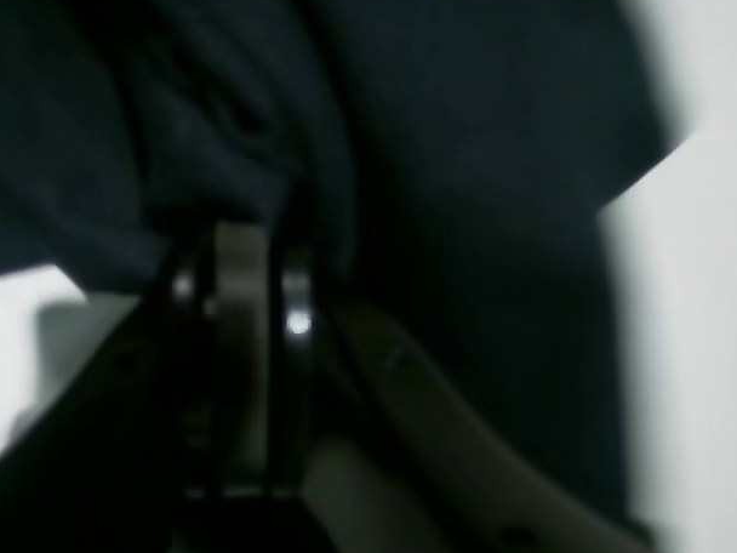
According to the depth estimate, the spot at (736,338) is 26 centimetres from the camera.
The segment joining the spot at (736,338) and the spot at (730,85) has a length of 9 centimetres.
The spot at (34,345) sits 16 centimetres from the camera.
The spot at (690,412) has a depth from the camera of 26 centimetres.
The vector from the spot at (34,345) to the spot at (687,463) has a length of 23 centimetres.
